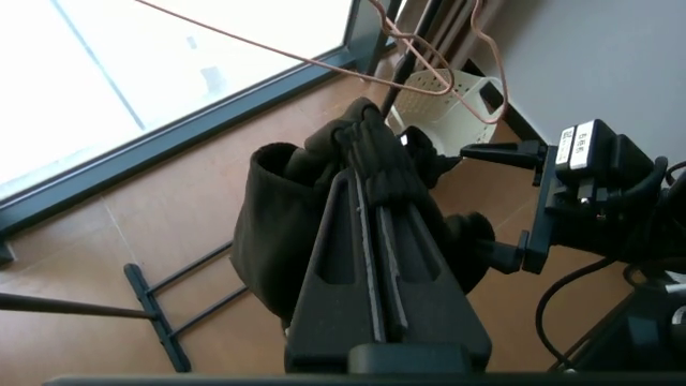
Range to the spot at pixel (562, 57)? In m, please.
It's 1.25 m away.
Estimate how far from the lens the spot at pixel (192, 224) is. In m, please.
It's about 1.29 m away.
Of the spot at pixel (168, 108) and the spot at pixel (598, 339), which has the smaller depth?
It's the spot at pixel (598, 339).
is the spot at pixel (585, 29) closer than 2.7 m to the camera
Yes
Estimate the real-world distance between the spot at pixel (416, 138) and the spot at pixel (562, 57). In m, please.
It's about 0.65 m.
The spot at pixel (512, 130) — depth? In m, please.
1.61 m.
